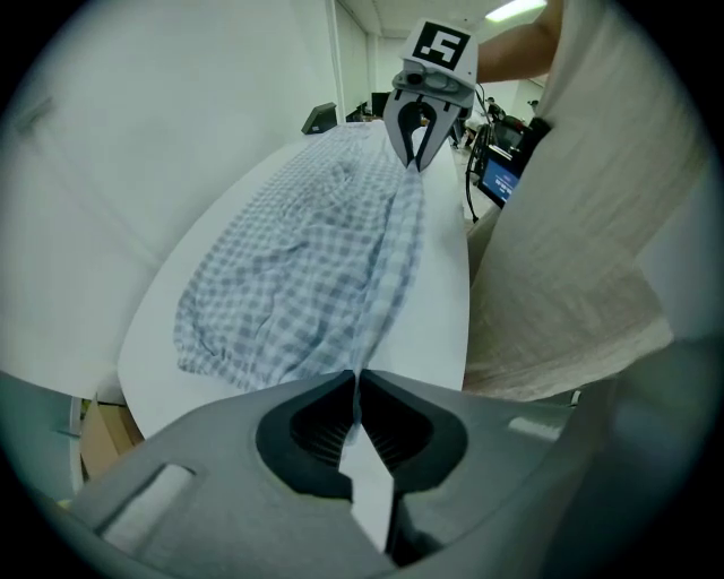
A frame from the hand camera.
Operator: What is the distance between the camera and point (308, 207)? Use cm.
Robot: approx. 28.4 cm
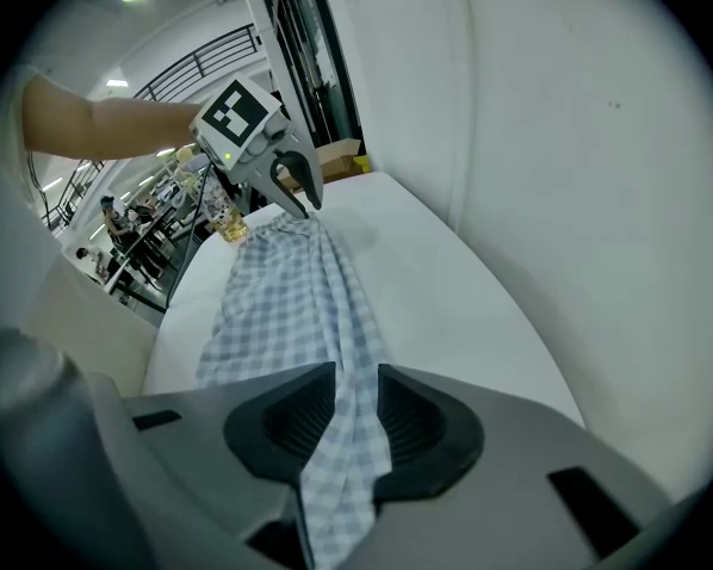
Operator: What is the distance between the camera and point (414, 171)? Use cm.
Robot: approx. 35.1 cm
